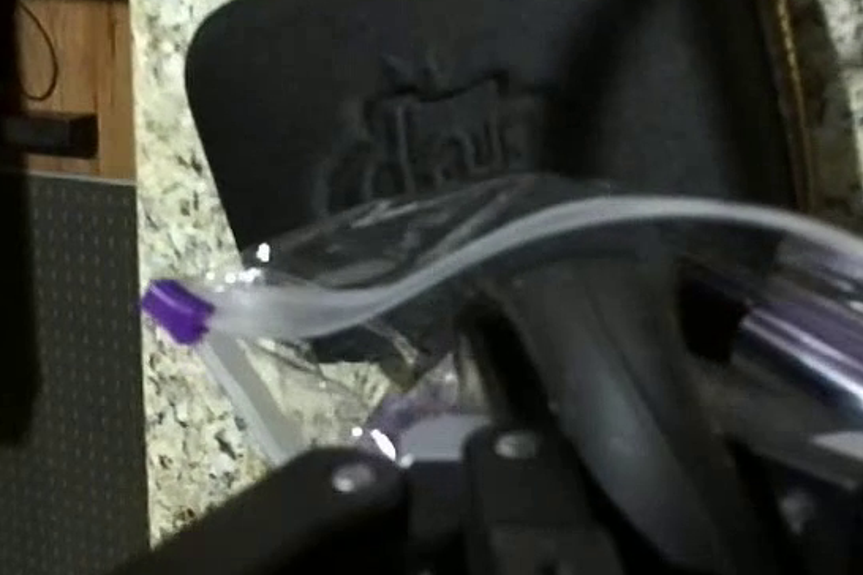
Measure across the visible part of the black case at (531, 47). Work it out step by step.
Real size ≈ 13.7 cm
Endpoints: (185, 74), (789, 28)
Apparent size = sqrt((789 - 185)^2 + (74 - 28)^2) = 606 px
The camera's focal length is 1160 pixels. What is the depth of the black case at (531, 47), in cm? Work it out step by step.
Distance = focal length * real size / apparent size = 1160 * 13.7 / 606 = 26.2 cm
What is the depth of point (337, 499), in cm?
11.7
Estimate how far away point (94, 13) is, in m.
1.486
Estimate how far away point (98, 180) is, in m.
1.542
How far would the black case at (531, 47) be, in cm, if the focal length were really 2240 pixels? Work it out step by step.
Distance = focal length * real size / apparent size = 2240 * 13.7 / 606 = 50.6 cm
